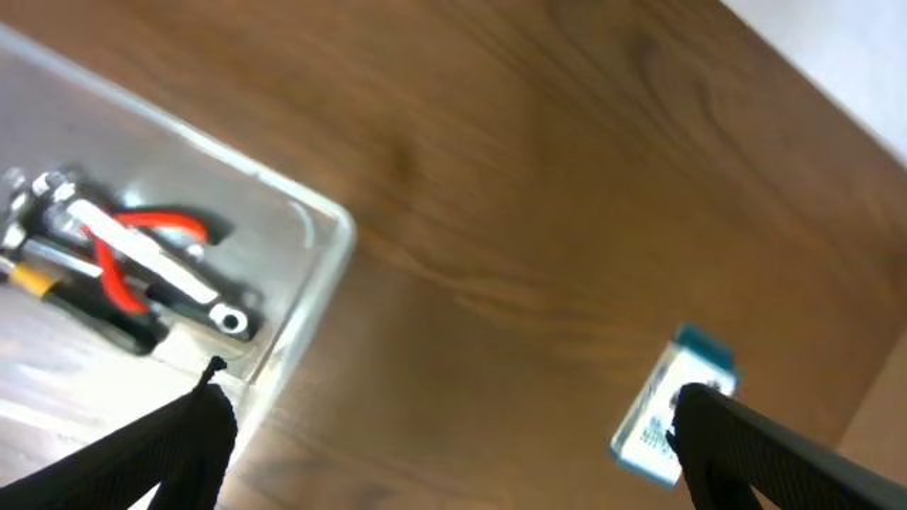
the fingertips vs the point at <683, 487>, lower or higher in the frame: Higher
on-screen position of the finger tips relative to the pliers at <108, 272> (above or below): Below
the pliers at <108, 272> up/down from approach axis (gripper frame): Down: 7.6 cm
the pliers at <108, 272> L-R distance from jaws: Left: 24.3 cm
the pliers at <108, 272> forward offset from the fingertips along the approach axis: 21.5 cm
